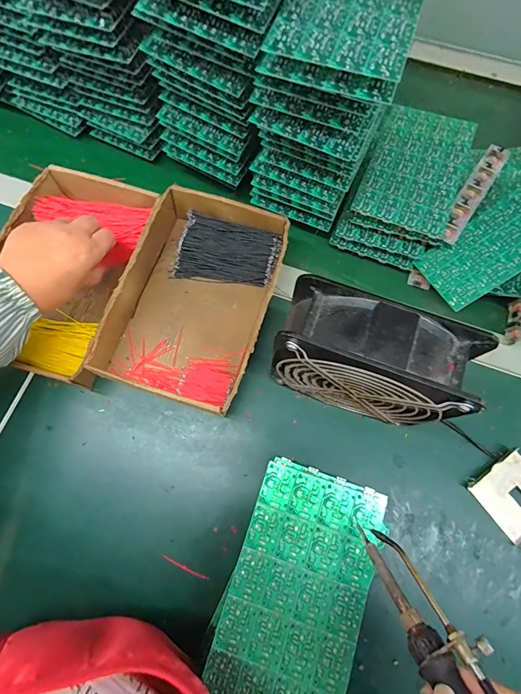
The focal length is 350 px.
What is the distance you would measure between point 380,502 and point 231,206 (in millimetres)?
339

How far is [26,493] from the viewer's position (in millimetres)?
355

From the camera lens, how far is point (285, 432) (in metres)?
0.369

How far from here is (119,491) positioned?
35.3cm

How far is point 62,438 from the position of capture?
1.207 ft

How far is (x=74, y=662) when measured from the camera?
0.709 feet

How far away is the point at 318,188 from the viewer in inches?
15.63

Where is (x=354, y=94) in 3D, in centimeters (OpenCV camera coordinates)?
(7.2, -19.4, 27.2)

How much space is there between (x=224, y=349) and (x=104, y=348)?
0.410 ft

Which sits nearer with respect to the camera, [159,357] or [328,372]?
[328,372]

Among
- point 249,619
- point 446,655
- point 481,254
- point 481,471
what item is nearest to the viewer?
point 446,655

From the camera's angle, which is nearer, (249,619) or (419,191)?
(249,619)

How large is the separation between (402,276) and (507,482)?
0.821 ft

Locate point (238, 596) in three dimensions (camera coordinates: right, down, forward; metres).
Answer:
(-0.017, 0.196, 0.278)

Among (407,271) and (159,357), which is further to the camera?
(407,271)

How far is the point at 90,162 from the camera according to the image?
49.2cm

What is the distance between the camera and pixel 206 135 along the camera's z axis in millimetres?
399

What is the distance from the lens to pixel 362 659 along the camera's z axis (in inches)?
12.40

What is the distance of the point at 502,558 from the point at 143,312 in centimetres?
44.4

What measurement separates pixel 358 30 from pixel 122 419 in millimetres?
401

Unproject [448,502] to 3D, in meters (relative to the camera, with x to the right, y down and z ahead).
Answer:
(0.188, 0.156, 0.354)

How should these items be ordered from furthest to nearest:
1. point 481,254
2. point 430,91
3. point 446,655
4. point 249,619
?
1. point 430,91
2. point 481,254
3. point 249,619
4. point 446,655

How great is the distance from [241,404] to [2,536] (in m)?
0.263
